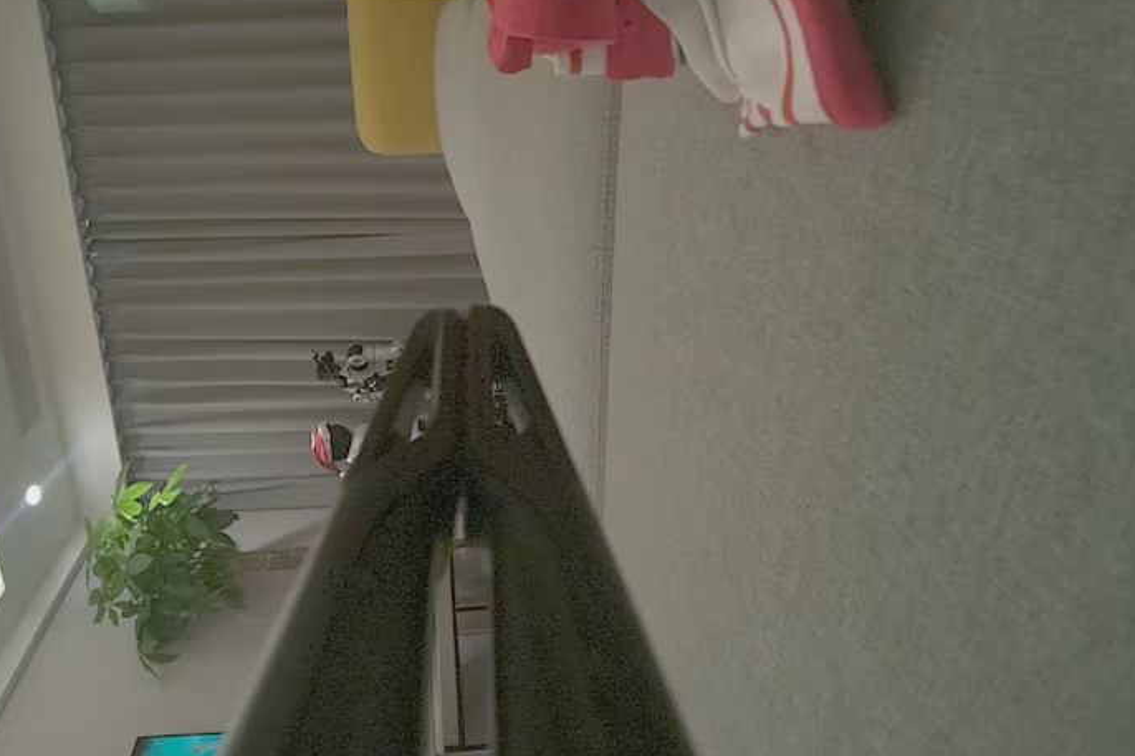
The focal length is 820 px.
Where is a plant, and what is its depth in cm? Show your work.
Position in the image: (158, 545)
Edge pixels: (96, 616), (221, 508)
Span in the image = √((221 - 96)² + (616 - 508)²) = 165 px
True span ≈ 69.0 cm
Distance = focal length × true span / span in the image = 820 × 69.0 / 165 = 342.9 cm
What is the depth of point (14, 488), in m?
3.809
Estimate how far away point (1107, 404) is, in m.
0.138
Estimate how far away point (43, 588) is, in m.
3.931
